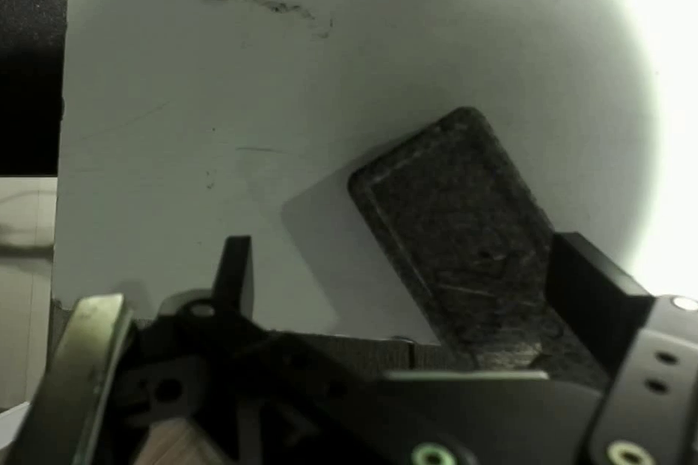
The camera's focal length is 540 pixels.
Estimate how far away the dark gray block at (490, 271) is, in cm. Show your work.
Actual size ≈ 4.8 cm
Opposite edges: (423, 313), (553, 233)
Size in pixels = sqrt((553 - 423)^2 + (313 - 233)^2) = 153 px
Distance = focal length * actual size / size in pixels = 540 * 4.8 / 153 = 16.9 cm
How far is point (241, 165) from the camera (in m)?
0.217
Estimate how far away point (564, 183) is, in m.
0.195
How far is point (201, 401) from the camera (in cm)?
11.6
